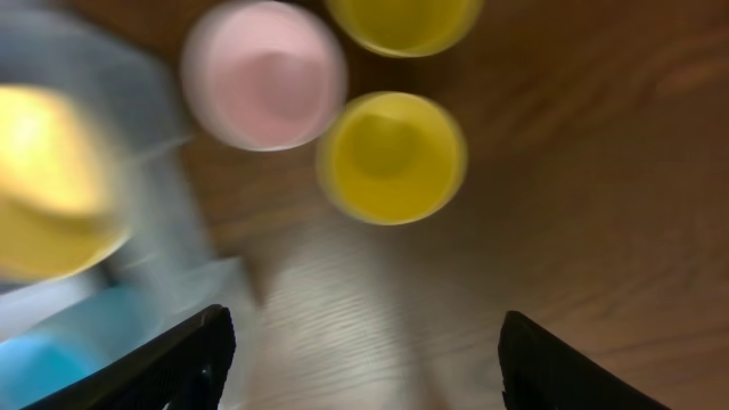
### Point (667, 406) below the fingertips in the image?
yes

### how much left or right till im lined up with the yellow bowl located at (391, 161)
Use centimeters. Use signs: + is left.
-2.2

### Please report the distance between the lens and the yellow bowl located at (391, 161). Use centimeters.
28.5

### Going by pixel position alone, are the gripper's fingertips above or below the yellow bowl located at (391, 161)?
below

